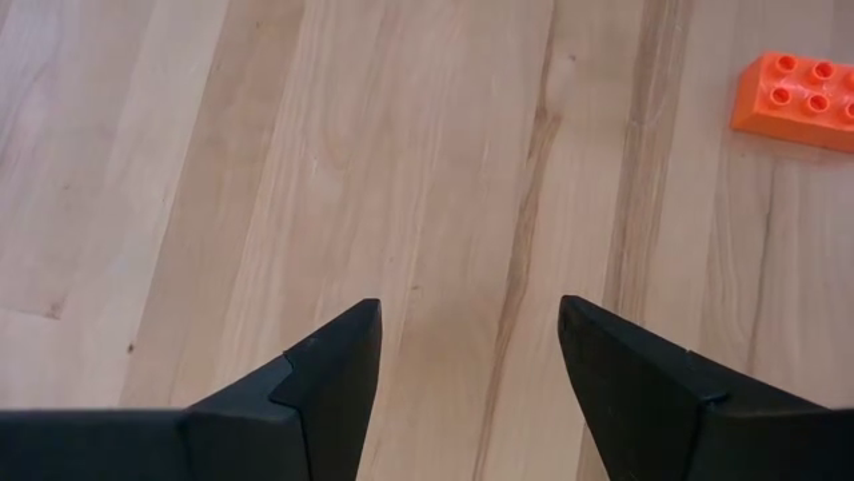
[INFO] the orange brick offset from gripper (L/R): 15.8 centimeters right
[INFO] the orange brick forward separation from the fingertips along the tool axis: 11.4 centimeters
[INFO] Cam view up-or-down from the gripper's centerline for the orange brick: up
